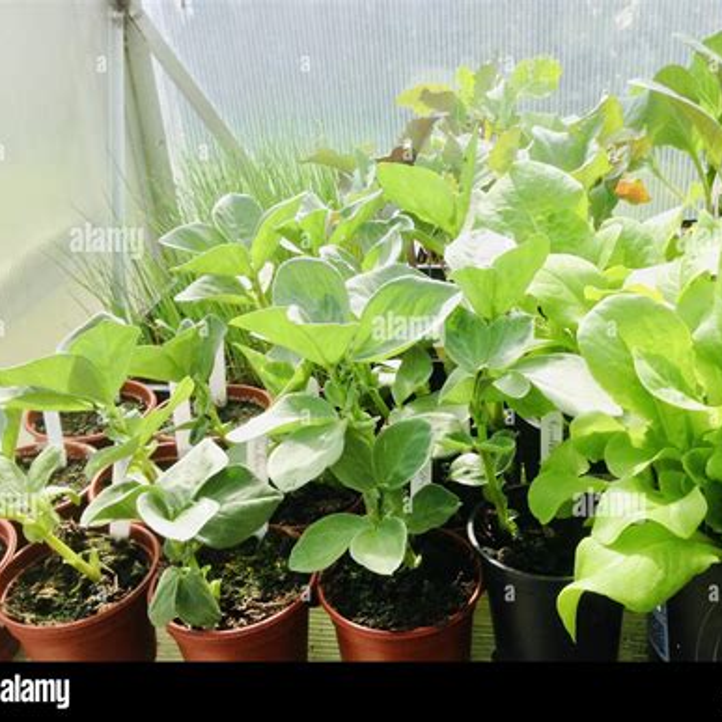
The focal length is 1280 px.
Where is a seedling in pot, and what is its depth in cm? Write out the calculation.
Pixel: (504, 362)
Edge pixels: (497, 236), (512, 534)
Apparent size = √((512 − 497)² + (534 − 236)²) = 298 px
Real size ≈ 15.9 cm
Depth = focal length × real size / apparent size = 1280 × 15.9 / 298 = 68.3 cm
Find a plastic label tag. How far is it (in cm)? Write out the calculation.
Pixel: (120, 478)
Edge pixels: (118, 538), (120, 459)
Apparent size = √((120 − 118)² + (538 − 459)²) = 79 px
Real size ≈ 5.0 cm
Depth = focal length × real size / apparent size = 1280 × 5.0 / 79 = 81.0 cm
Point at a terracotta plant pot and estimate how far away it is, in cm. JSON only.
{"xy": [92, 631], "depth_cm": 74.5}
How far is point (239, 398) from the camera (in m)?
1.011
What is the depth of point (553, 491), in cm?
68.9
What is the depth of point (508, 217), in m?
0.742
